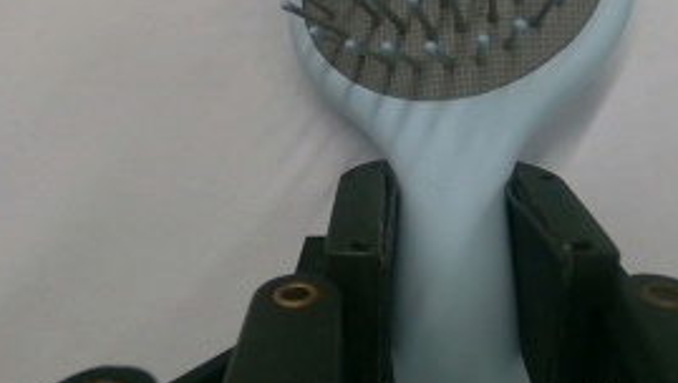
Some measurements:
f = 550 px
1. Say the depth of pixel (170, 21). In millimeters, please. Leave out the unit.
135
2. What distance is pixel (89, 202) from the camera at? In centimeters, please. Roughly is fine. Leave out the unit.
12
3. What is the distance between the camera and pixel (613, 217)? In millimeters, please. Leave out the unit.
108
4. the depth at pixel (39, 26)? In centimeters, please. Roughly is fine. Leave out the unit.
14
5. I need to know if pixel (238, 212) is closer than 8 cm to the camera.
No.
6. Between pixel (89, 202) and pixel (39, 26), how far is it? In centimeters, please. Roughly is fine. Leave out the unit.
5
